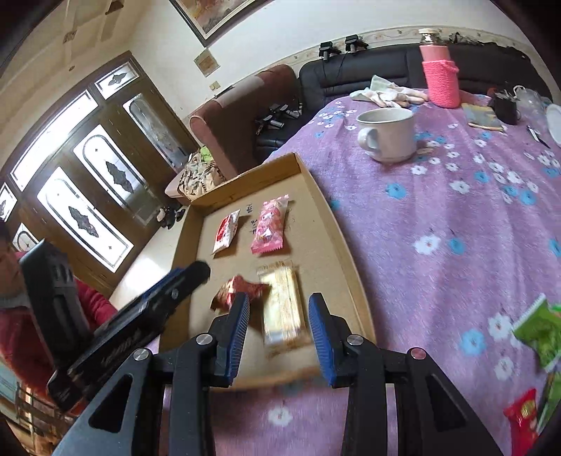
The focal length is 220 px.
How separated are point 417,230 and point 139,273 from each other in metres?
2.79

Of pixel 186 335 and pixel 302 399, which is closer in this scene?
pixel 302 399

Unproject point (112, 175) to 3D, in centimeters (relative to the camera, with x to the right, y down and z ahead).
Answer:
(-215.7, -86.4, 210.1)

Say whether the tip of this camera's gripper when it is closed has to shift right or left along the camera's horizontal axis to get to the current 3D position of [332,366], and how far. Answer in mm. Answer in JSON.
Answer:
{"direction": "right", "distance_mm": 19}

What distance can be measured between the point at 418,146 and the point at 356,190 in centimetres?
13.7

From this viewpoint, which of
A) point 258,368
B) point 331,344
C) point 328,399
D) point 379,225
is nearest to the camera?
point 331,344

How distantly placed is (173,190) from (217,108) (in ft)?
4.61

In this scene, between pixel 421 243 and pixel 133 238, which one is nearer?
pixel 421 243

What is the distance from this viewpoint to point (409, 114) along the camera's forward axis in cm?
21.5

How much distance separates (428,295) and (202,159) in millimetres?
2363

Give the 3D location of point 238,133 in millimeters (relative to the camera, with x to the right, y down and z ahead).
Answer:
(-245, -693, 1231)

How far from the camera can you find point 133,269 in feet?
7.87

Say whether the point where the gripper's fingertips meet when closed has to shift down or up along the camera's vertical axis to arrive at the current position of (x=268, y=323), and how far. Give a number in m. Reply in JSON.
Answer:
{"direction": "down", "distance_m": 0.038}

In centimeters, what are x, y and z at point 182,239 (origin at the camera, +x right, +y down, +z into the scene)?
(-14.5, -0.5, 30.8)

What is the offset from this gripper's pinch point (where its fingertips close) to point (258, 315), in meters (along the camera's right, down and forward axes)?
(-0.019, 0.036, 0.075)

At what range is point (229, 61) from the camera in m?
1.56

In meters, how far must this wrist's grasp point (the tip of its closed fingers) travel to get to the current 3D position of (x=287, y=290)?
0.07

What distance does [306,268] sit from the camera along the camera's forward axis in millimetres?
217

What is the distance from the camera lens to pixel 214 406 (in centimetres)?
15.9

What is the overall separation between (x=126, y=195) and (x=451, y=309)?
10.360ft

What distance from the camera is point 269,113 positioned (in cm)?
128.8

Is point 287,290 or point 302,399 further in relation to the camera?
point 287,290

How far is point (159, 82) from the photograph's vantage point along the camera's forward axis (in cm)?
213.6

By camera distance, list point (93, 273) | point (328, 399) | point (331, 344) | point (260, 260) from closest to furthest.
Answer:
point (331, 344) → point (328, 399) → point (260, 260) → point (93, 273)

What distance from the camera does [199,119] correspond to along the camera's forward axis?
3.443 ft

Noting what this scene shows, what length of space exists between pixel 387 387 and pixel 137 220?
10.360ft

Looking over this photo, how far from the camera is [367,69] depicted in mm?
923
